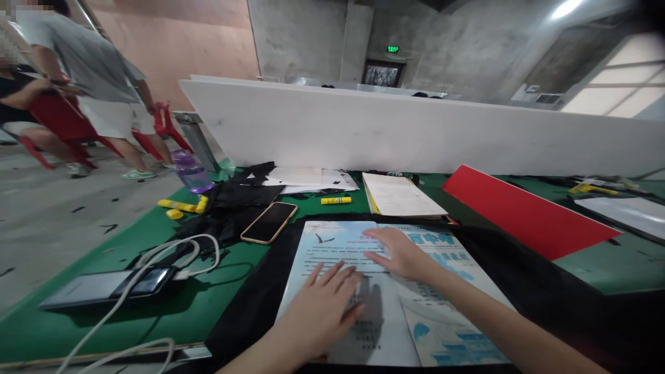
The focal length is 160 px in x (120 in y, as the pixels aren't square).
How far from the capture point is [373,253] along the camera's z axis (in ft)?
0.952

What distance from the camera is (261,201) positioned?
1.639 feet

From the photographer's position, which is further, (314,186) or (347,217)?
(314,186)

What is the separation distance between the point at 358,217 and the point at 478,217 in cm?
42.9

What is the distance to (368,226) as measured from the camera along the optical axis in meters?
0.431

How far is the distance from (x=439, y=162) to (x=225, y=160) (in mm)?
1047

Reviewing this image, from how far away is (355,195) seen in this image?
59.5 centimetres

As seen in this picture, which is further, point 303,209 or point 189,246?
point 303,209

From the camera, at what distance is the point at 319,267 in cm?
29.3

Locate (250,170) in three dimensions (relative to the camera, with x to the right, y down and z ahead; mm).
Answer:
(-377, -90, 694)

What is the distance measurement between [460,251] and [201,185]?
0.787 m

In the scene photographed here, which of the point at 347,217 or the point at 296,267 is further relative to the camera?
the point at 347,217

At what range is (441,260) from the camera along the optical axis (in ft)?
1.195

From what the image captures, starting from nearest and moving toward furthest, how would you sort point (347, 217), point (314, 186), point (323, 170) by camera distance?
point (347, 217), point (314, 186), point (323, 170)

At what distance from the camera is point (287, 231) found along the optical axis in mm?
415

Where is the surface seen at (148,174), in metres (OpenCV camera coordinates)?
(-2.075, -0.174, 1.757)

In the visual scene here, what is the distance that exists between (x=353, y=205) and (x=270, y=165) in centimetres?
45.3

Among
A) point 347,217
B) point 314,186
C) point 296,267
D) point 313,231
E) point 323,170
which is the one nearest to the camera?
point 296,267

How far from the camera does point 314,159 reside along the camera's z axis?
0.712m

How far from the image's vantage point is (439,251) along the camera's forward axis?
0.388 meters

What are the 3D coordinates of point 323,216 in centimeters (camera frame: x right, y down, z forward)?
(-4.2, 11.4, 46.0)

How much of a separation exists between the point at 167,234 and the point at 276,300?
0.333 m

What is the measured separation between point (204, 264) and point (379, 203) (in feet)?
1.555
